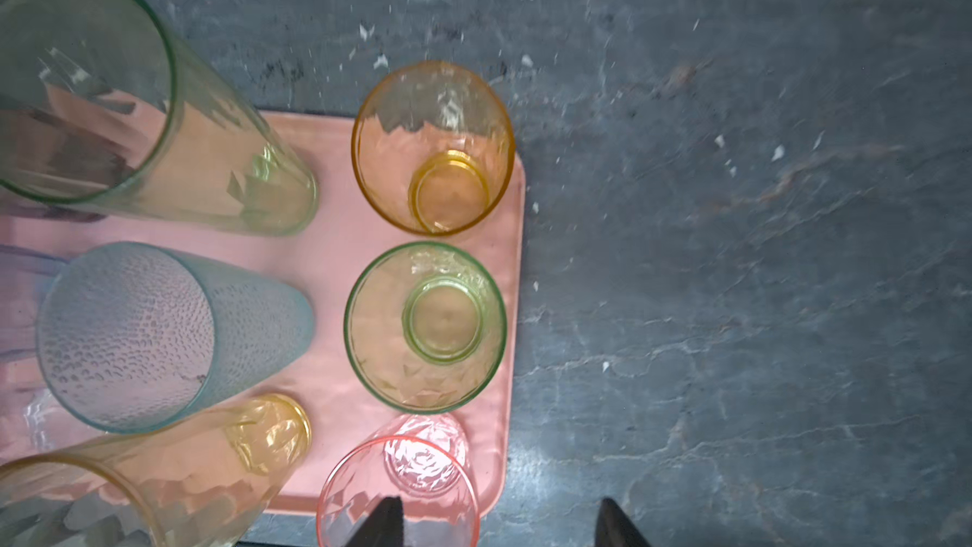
Query: Identify whether the tray seen at (333, 249) is left or right of the gripper in the image.
Result: Left
Query: The tray seen at (333, 249): how far in front of the fingers, along the direction the hand points in meters?
Result: 0.205 m
